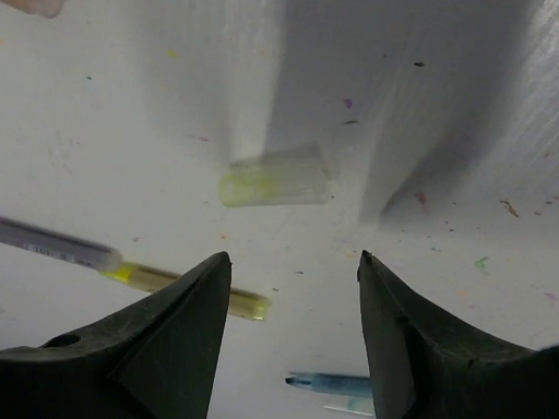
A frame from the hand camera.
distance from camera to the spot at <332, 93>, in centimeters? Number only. 11.9
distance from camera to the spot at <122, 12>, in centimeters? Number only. 12.1
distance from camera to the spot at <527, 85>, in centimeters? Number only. 9.9
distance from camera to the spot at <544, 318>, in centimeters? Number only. 16.6
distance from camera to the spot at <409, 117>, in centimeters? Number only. 11.7
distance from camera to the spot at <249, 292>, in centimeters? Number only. 23.1
